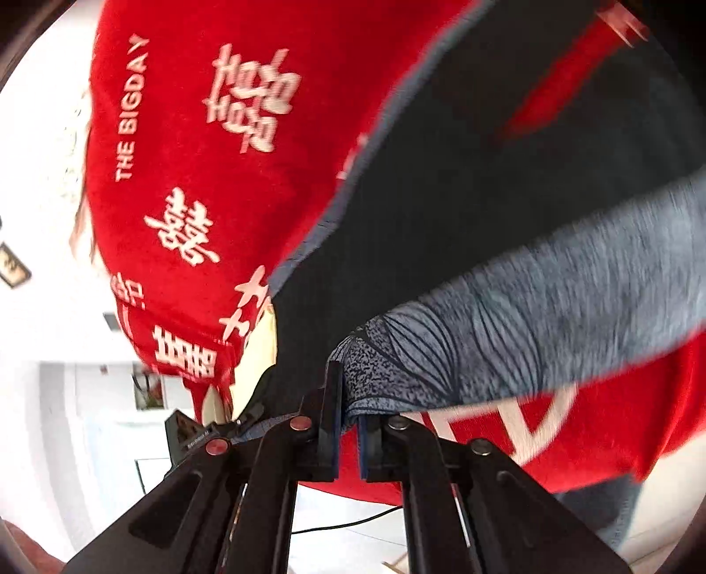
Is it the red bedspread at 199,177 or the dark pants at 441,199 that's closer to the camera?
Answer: The dark pants
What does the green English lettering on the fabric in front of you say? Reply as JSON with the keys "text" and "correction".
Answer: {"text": "THE BIGDAY", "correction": "The lettering is white, not green."}
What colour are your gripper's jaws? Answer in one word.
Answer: Black
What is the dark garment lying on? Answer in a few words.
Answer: the printed bedding
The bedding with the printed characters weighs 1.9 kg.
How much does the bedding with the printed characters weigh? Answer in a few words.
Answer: 1.9 kg
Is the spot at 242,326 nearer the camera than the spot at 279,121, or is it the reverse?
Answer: The spot at 279,121
